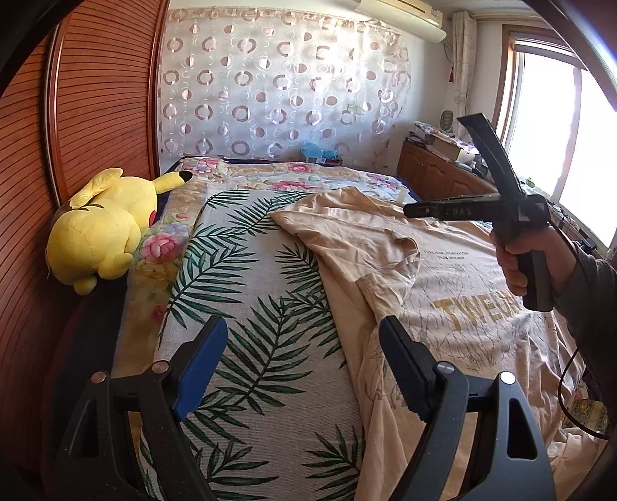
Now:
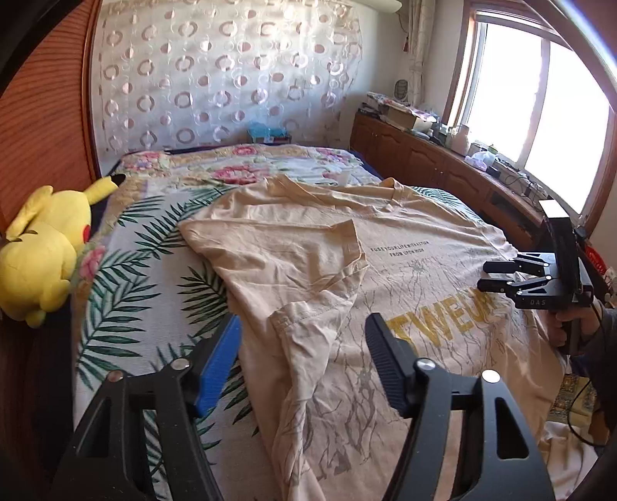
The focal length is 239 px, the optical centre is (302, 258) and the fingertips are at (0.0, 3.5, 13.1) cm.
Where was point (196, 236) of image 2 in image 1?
[290, 221]
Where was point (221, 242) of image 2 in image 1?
[313, 227]
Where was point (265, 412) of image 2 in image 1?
[353, 347]
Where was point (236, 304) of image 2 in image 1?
[328, 271]
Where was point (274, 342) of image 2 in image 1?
[359, 299]
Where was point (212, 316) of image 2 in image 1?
[306, 279]
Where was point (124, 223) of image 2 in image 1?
[215, 206]
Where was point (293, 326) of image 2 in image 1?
[375, 287]
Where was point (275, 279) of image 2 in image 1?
[356, 259]
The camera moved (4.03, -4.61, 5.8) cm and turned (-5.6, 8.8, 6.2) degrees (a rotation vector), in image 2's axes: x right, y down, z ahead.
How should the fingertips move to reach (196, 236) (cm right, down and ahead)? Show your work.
Same point in image 1: (290, 221)
Lens distortion: too large to triangulate
Depth by eye: about 21.9 cm
Right of the camera: about -10.5 cm
Down from the camera: about -2.2 cm
From the fingertips = (right, down, depth) - fingertips = (-10.5, -2.2, 21.9) - (0.0, 3.5, 13.1) = (-10.5, -5.7, 8.8) cm
If I closed now, would that point be between the fingertips? no
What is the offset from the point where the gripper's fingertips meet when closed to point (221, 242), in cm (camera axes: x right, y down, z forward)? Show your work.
Same point in image 1: (313, 227)
Lens distortion: too large to triangulate
Depth by eye: about 21.4 cm
Right of the camera: about -7.6 cm
Down from the camera: about -1.5 cm
From the fingertips = (right, down, depth) - fingertips = (-7.6, -1.5, 21.4) - (0.0, 3.5, 13.1) = (-7.6, -5.0, 8.3) cm
If I closed now, would that point be between the fingertips? no
